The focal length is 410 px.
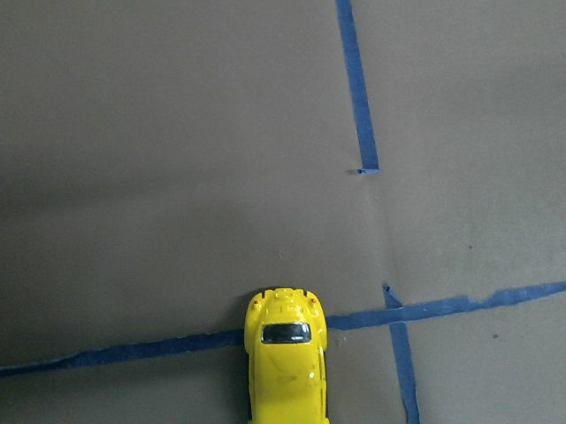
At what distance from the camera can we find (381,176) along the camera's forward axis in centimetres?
25.7

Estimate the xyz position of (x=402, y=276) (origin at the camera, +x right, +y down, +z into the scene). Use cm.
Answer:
(7.3, 4.0, 25.2)

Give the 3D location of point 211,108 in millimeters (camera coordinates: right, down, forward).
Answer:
(-46, -66, 261)

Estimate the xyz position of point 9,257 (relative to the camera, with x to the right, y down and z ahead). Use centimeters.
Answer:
(-17.2, 2.9, 25.5)

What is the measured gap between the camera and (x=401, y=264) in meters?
0.252

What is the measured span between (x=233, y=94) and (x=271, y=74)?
0.027m

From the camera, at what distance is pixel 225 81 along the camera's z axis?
10.34 inches

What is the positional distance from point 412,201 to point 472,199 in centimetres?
3.8

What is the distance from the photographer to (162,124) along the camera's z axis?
26.1 centimetres

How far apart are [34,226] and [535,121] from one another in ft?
1.061

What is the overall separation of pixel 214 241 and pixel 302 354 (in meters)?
0.088

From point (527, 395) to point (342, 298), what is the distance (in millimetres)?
125

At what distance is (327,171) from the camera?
0.845ft

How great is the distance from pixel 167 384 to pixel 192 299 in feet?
0.175

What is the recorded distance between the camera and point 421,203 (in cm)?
25.5

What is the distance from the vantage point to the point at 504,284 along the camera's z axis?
0.824ft

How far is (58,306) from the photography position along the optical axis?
0.828 ft

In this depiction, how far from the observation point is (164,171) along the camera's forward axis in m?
0.258
